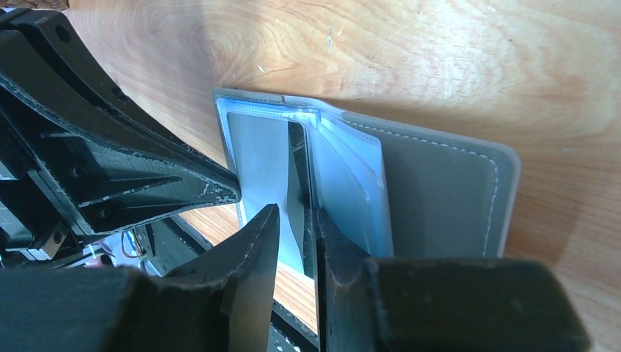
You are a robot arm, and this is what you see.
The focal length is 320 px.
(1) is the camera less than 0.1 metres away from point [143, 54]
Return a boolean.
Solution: False
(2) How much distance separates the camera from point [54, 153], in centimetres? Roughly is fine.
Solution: 14
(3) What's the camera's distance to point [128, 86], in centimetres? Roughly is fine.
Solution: 29
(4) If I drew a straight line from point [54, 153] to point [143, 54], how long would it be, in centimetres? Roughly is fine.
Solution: 14
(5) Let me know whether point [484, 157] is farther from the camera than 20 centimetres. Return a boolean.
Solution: False
